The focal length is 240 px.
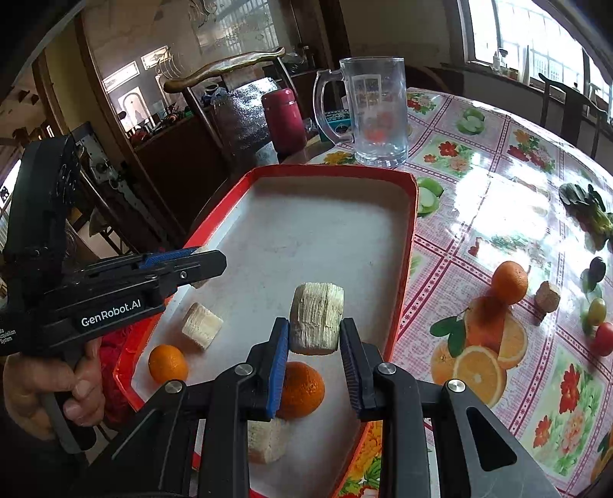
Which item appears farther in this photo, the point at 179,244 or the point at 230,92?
the point at 179,244

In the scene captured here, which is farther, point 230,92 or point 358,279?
point 230,92

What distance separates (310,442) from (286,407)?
36mm

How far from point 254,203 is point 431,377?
0.870 ft

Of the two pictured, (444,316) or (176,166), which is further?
(176,166)

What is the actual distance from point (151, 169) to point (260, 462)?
116.4 centimetres

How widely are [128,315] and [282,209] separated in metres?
0.207

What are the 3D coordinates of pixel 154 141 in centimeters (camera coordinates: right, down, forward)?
(-70.0, -54.2, 76.8)

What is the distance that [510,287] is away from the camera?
5.10 inches

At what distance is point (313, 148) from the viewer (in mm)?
371

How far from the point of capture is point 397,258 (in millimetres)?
190

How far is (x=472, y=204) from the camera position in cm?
21.7

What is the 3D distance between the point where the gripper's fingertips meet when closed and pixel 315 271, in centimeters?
7.9

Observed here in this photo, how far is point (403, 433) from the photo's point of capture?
0.046 metres

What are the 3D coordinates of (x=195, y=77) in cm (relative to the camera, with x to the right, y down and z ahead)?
(-32.0, -50.8, 43.2)

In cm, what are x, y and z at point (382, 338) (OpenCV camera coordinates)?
(4.8, 5.2, 15.2)

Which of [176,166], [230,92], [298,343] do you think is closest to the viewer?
[298,343]

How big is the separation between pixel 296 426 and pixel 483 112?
0.536 meters

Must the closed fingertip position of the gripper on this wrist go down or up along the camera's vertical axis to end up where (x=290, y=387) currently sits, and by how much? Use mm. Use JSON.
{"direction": "down", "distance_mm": 31}

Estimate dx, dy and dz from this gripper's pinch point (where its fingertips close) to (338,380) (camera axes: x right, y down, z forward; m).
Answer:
(0.016, 0.041, 0.013)

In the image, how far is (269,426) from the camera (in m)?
0.107

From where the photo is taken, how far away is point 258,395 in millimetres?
68

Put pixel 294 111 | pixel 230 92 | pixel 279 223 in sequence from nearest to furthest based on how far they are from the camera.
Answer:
pixel 279 223 < pixel 294 111 < pixel 230 92

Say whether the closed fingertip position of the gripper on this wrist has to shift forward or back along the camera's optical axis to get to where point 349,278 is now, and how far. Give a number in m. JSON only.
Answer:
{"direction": "forward", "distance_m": 0.062}

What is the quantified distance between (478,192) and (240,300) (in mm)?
293

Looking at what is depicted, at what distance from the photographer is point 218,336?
180mm

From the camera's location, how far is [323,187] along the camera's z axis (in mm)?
267
